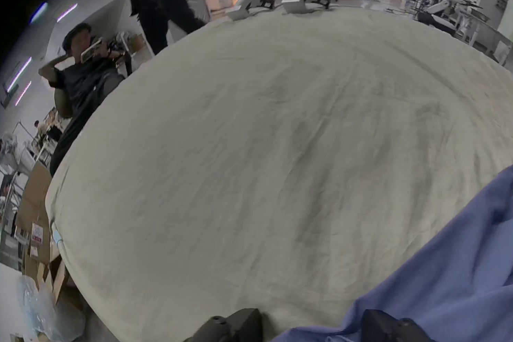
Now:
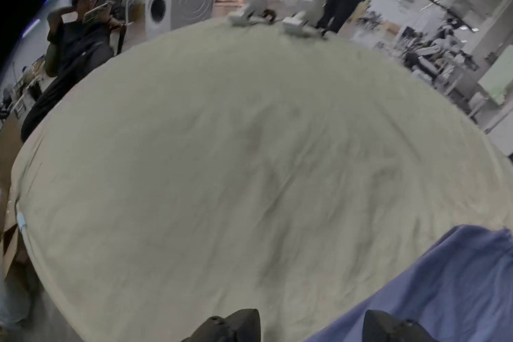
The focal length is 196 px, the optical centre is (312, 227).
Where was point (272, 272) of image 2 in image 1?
[313, 225]
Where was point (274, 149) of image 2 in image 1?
[300, 101]
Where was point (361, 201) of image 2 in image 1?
[408, 138]
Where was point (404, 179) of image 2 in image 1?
[451, 115]
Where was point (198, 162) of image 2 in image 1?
[220, 129]
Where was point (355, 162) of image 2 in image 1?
[393, 101]
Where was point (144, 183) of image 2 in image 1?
[168, 162]
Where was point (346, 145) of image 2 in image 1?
[378, 87]
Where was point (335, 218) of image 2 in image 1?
[383, 157]
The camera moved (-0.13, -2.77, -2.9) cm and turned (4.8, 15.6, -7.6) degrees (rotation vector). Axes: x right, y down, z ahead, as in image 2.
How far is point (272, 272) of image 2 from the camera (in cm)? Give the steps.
In image 1: (313, 225)
Lens distortion: small
Without the rotation = (313, 225) rotated by (-4.8, -15.6, 7.6) degrees = (258, 238)
Shift in y = 238 - 272 = -34 px
Pixels from centre = 238 - 227 = 11 px
Depth = (focal length * move down - pixels from centre * move ahead) / shift = (196 * (-2.77) - 11 * (-2.9)) / (-34) = (-542.92 - (-31.9)) / (-34) = -511.02 / (-34) = 15.0 cm
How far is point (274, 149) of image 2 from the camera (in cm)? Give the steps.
In image 1: (300, 101)
Lens distortion: too large to triangulate
Estimated depth ~ 19.1 cm
